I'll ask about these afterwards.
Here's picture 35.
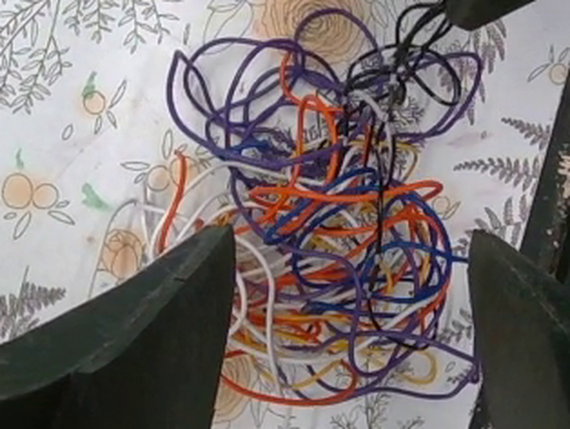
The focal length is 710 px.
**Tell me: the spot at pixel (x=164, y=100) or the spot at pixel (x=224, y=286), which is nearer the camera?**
the spot at pixel (x=224, y=286)

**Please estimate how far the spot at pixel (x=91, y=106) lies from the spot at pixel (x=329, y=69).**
9.0 centimeters

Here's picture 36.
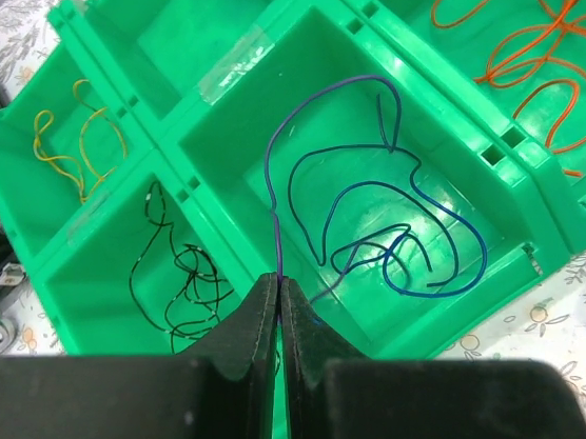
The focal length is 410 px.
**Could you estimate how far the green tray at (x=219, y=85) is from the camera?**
22.1 centimeters

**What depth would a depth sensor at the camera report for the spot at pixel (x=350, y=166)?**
26.9 centimeters

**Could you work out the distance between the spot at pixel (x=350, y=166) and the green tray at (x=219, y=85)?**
9.7 centimeters

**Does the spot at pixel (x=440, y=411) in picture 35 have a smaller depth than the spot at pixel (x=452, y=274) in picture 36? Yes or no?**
no

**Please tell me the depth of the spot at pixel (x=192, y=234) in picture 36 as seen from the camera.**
29.5 centimeters

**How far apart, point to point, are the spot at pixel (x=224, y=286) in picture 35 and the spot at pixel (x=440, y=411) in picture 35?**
18.5 centimeters

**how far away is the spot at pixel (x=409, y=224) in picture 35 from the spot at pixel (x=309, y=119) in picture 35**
5.6 centimeters

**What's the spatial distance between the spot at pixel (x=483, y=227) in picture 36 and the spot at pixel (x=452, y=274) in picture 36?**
3.1 centimeters

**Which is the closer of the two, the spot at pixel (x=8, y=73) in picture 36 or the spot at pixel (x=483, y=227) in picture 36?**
the spot at pixel (x=483, y=227) in picture 36

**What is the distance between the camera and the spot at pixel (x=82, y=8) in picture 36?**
28.3 centimeters

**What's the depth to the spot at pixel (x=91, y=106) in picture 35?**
27.1 centimeters

